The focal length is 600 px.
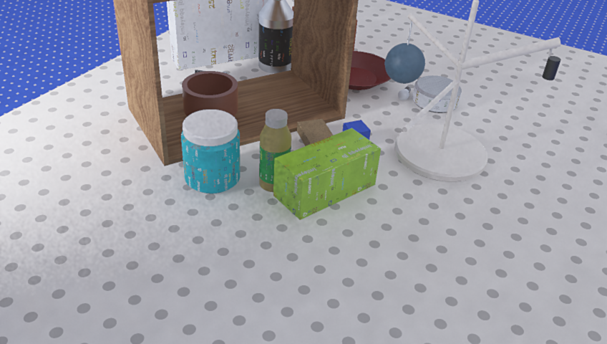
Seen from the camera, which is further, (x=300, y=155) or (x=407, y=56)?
(x=407, y=56)

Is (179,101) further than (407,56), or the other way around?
(179,101)

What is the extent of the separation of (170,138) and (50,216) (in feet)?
0.74

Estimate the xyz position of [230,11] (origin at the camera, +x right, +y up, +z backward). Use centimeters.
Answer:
(-13.8, 30.3, -112.9)

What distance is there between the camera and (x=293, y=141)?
3.215 feet

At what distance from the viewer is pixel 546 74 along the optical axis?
0.87m

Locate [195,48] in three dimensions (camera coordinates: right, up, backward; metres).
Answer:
(-0.207, 0.235, -1.141)

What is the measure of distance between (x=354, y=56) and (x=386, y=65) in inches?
8.68

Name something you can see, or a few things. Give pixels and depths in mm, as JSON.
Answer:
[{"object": "bottle", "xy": [273, 145], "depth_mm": 823}, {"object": "can", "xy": [431, 89], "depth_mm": 1073}, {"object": "jar", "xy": [211, 151], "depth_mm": 810}, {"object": "cap", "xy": [551, 68], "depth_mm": 857}]

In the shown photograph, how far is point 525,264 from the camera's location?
783 millimetres

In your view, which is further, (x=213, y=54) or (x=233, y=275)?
(x=213, y=54)

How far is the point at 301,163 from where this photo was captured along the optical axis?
81.7 cm

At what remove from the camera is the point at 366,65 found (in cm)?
119.4

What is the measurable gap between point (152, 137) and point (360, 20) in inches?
26.23

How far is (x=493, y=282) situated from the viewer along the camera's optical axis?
75.3 centimetres

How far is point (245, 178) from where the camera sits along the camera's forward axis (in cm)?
89.4

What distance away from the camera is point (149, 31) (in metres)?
0.78

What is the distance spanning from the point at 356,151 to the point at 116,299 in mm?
374
